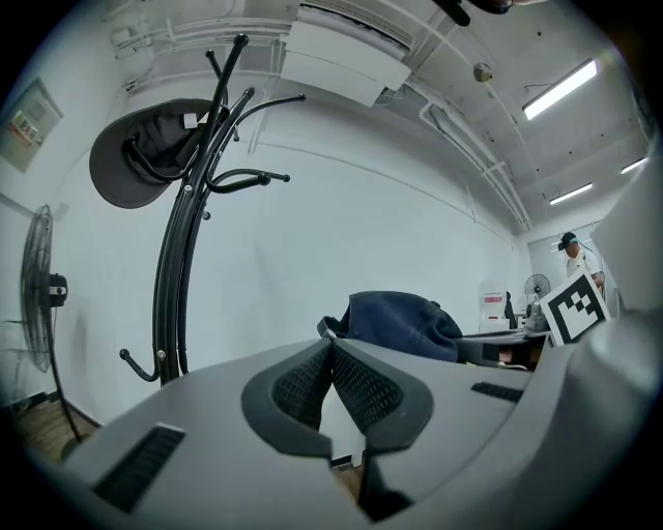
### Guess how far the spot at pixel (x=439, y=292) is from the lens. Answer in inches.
Roughly 48 in from the viewpoint.

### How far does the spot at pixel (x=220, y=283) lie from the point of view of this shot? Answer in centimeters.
67 cm, roughly.

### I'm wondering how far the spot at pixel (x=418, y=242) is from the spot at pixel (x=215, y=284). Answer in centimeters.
Approximately 144 cm.

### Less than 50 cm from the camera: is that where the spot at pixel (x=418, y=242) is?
no

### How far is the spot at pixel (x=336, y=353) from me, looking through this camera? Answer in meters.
0.10 m.

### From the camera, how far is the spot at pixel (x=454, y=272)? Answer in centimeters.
It's roughly 135 cm from the lens.

